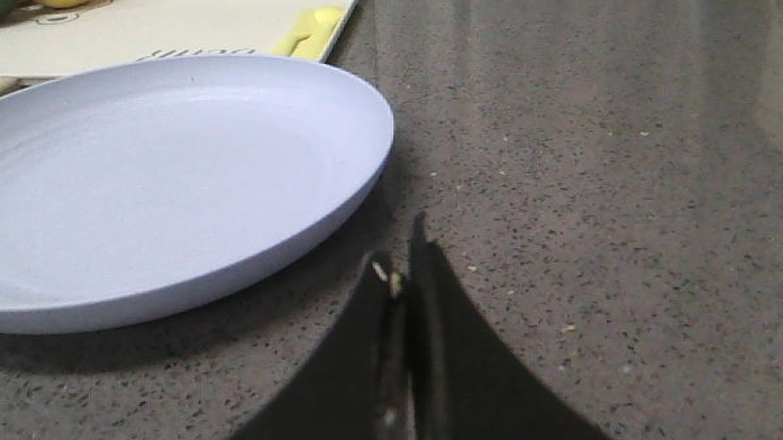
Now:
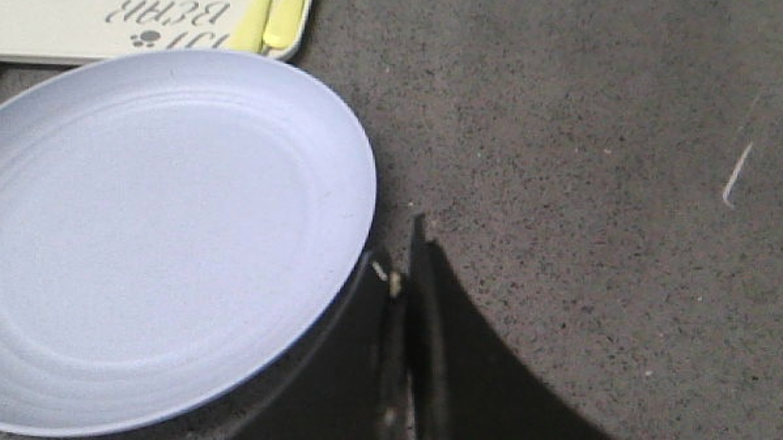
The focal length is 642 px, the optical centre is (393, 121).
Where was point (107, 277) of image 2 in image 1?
[100, 231]
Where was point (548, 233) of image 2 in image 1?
[586, 192]
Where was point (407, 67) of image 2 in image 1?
[428, 84]
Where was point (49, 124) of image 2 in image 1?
[63, 117]
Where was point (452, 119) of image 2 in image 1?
[476, 116]
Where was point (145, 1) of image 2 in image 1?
[175, 50]
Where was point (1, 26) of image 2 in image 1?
[35, 68]
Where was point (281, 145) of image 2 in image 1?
[297, 133]
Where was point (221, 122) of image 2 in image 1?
[237, 119]
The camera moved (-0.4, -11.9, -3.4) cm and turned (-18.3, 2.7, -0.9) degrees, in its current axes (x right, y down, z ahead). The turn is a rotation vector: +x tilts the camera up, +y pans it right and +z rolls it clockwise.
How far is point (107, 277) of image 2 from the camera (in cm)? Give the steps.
Same point in image 1: (100, 231)
Lens distortion: small
Corrected for the turn = (100, 231) rotated by (18.3, -2.7, 0.9) degrees = (63, 19)
Parallax in y = 19 - 277 = -258 px
Pixels from centre = 19 - 121 = -102 px
Depth = (focal length * move down - pixels from centre * move ahead) / parallax = (642 * (-11.9) - (-102) * (-3.4)) / (-258) = (-7639.8 - 346.8) / (-258) = -7986.6 / (-258) = 31.0 cm
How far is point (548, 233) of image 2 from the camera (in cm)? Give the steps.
Same point in image 1: (586, 192)
Lens distortion: small
Corrected for the turn = (586, 192) rotated by (18.3, -2.7, 0.9) degrees = (556, -12)
Parallax in y = -12 - 233 = -245 px
Pixels from centre = -12 - 121 = -133 px
Depth = (focal length * move down - pixels from centre * move ahead) / parallax = (642 * (-11.9) - (-133) * (-3.4)) / (-245) = (-7639.8 - 452.2) / (-245) = -8092 / (-245) = 33.0 cm
